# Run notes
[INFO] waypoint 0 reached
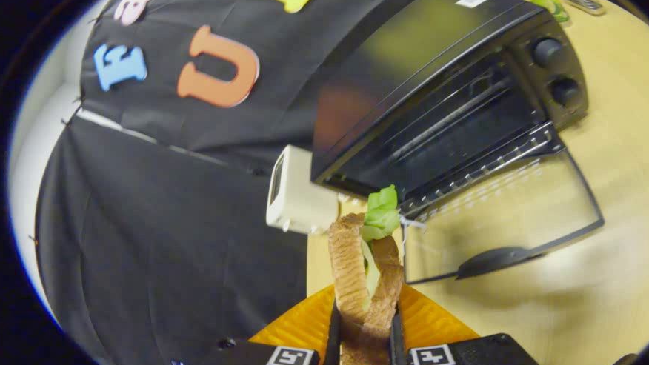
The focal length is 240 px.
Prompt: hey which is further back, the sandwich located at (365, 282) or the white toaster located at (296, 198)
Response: the white toaster

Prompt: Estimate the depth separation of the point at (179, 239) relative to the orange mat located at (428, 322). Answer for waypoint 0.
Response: approx. 72.6 centimetres

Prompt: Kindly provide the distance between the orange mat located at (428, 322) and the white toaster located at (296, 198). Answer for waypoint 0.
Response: approx. 47.9 centimetres

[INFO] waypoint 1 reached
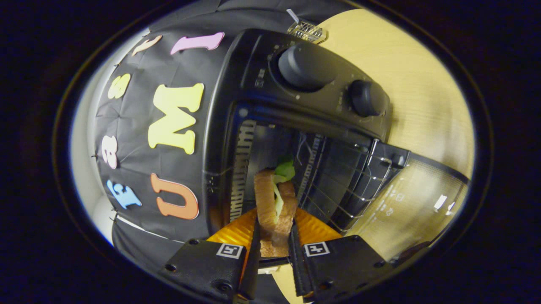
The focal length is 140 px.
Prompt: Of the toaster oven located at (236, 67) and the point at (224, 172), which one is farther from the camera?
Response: the point at (224, 172)

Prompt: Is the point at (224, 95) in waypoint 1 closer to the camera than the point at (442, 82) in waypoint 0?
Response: yep

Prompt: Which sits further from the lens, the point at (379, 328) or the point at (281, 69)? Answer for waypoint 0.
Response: the point at (281, 69)

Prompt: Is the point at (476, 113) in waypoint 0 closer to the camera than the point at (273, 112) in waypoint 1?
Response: nope

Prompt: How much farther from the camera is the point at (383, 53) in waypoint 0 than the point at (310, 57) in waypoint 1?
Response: 20.1 centimetres

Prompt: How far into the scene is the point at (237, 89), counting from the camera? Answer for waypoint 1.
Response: approx. 6.8 centimetres

